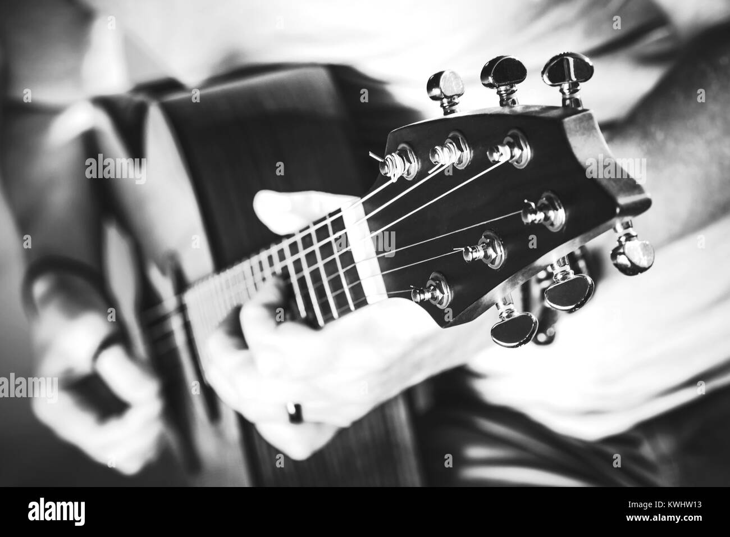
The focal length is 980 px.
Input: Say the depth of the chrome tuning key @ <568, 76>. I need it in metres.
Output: Roughly 0.506 metres
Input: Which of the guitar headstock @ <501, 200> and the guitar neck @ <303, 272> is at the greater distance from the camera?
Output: The guitar neck
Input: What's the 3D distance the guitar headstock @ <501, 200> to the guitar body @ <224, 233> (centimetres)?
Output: Roughly 29.1 centimetres
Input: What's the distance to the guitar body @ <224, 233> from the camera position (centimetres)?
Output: Roughly 76.3 centimetres
